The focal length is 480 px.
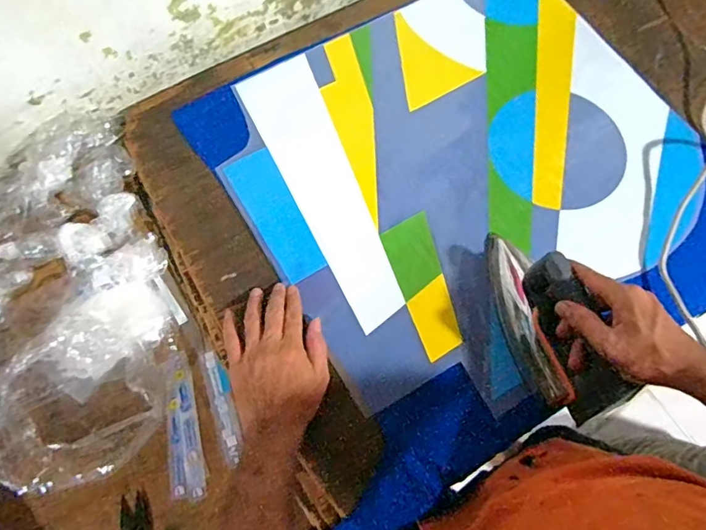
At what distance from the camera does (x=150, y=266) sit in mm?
583

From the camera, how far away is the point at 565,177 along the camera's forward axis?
64.6 centimetres

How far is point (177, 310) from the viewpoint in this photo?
599 mm

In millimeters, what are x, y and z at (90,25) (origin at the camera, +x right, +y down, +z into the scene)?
(-299, -273, 553)

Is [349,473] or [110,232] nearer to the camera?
[349,473]

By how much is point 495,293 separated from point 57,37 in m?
0.578

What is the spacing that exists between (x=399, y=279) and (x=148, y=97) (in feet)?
1.421

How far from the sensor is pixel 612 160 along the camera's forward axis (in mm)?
652

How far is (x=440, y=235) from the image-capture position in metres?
0.606

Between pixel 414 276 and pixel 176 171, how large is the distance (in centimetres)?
33.7

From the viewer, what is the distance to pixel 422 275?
585 mm

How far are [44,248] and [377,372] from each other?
43.5 centimetres

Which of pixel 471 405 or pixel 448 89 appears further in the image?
pixel 448 89

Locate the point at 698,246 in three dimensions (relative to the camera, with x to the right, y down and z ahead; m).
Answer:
(0.449, -0.024, 0.630)

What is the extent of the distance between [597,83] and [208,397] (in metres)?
0.668

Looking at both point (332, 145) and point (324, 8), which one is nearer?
point (332, 145)

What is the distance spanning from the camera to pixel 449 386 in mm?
541

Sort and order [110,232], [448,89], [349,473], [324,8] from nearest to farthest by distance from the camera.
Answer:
[349,473] < [110,232] < [448,89] < [324,8]

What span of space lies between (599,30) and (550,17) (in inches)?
3.21

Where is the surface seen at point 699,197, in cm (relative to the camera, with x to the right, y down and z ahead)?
(45.0, -8.8, 62.9)

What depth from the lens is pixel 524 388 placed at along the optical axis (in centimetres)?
54.6

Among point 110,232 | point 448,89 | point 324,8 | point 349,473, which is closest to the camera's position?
point 349,473

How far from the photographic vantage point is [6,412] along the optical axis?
1.619 feet
